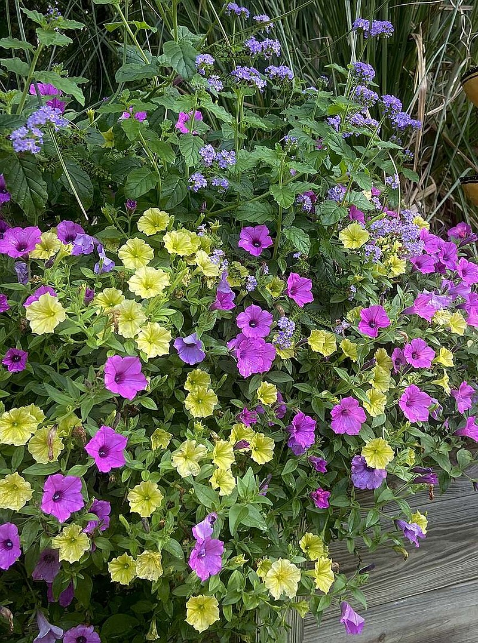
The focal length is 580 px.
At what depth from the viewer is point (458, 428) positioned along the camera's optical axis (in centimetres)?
106

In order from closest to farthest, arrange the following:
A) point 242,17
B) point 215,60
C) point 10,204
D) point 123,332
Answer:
point 123,332, point 10,204, point 215,60, point 242,17

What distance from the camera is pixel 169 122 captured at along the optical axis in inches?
38.0

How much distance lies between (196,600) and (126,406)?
273mm

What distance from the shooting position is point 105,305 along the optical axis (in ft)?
2.58

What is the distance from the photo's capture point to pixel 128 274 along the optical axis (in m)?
0.85

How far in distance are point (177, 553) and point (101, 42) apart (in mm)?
1356

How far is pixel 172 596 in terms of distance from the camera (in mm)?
794

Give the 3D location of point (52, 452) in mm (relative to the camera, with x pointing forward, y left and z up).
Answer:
(705, 228, -161)

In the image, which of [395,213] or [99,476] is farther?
[395,213]

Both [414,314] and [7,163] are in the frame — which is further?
[414,314]

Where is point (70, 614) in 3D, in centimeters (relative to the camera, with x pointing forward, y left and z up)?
(81, 24, -41)

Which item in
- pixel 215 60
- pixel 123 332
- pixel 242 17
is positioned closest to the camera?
pixel 123 332

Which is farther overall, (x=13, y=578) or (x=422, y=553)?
(x=422, y=553)

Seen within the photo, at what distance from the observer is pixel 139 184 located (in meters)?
0.91

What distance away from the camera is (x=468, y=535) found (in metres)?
1.23

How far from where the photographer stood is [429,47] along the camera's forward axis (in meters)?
1.59

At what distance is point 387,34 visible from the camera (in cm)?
118

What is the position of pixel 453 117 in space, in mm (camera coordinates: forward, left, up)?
(1602, -595, 567)

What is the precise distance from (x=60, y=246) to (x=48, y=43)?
0.27m

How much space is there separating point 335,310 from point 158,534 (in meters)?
0.51

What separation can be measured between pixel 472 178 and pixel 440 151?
0.79ft

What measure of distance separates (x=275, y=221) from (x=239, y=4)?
0.82m
